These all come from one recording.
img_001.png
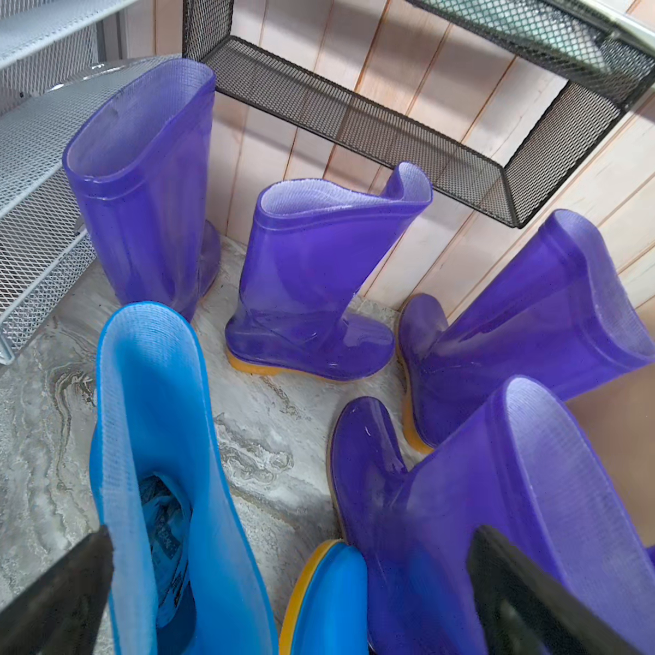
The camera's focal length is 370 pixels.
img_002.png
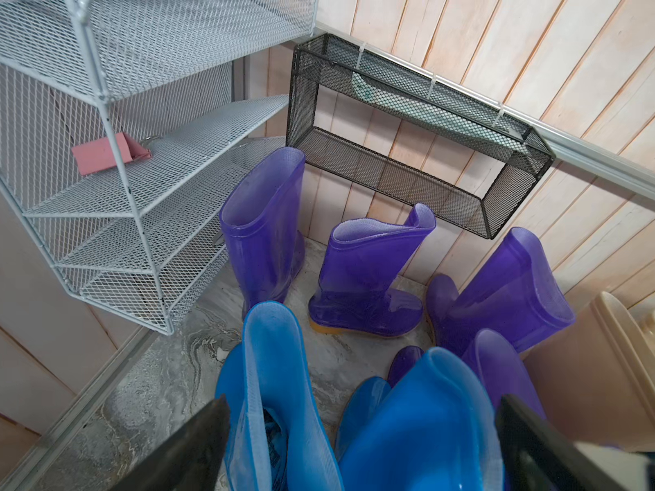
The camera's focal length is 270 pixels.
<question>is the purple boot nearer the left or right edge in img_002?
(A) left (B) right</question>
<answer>(B) right</answer>
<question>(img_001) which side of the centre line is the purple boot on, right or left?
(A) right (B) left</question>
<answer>(A) right</answer>
